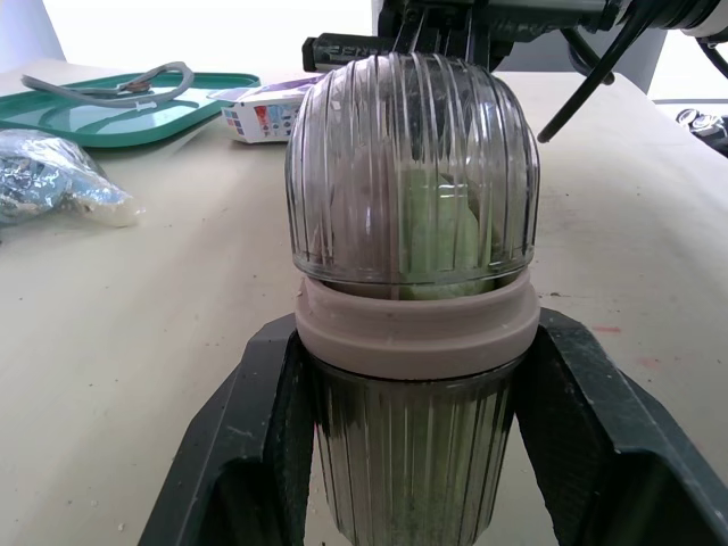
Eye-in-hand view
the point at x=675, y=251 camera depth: 9.0 inches
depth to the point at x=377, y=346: 2.5 inches
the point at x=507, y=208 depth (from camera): 2.6 inches
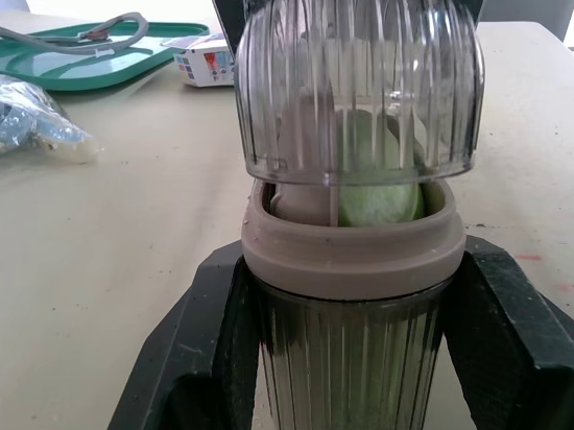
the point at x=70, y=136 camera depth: 10.9 inches
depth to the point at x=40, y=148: 11.3 inches
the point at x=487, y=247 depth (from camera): 2.9 inches
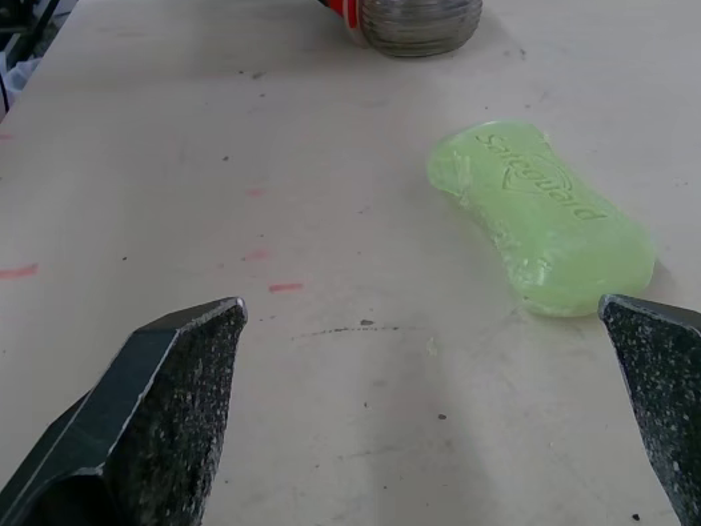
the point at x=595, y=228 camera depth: 6.4 inches
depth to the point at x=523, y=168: 7.3 inches
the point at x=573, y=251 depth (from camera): 6.3 inches
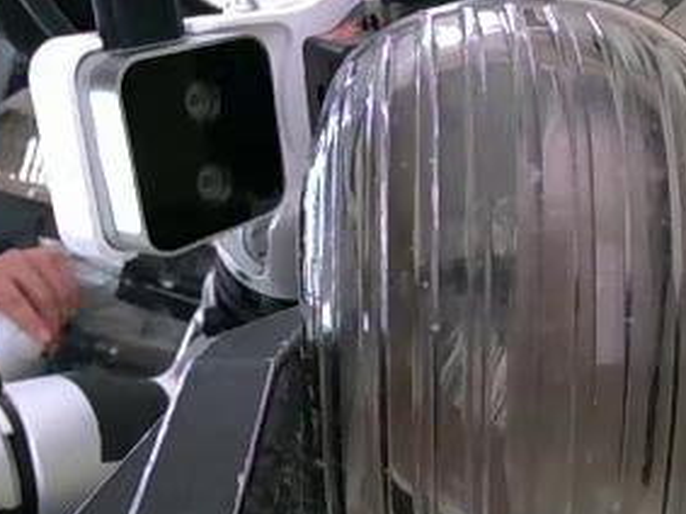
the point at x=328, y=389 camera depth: 3.3 inches
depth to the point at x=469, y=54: 3.4 inches
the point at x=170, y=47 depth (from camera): 8.0 inches
